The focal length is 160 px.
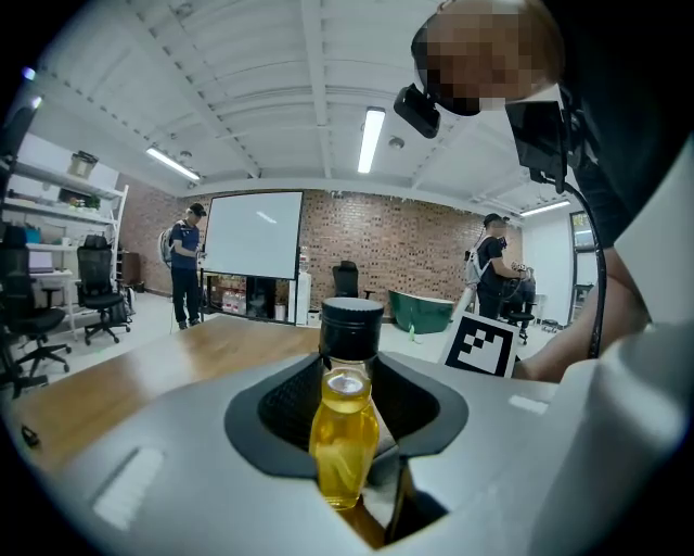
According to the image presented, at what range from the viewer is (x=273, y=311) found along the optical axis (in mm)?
2642

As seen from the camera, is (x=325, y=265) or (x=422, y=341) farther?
(x=325, y=265)

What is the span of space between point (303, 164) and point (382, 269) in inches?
100.31

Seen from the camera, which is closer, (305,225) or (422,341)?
(422,341)

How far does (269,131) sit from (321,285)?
266.5 centimetres

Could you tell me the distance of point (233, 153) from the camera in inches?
79.35

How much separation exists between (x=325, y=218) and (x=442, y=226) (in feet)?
8.04

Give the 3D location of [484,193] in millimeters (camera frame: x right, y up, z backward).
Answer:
(3058, 1787, -2785)

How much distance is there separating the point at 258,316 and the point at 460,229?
4.37 meters

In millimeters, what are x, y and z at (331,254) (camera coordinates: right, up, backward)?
(-280, 361, -2989)

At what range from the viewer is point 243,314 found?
2.49m

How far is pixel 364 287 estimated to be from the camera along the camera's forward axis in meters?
3.03

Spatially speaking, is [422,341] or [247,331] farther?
[422,341]

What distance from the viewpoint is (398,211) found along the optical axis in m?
3.07

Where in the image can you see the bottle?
(345, 429)

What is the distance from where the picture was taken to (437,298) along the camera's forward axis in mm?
3131

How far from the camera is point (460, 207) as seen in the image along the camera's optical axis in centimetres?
315.0

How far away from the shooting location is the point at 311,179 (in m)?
2.93
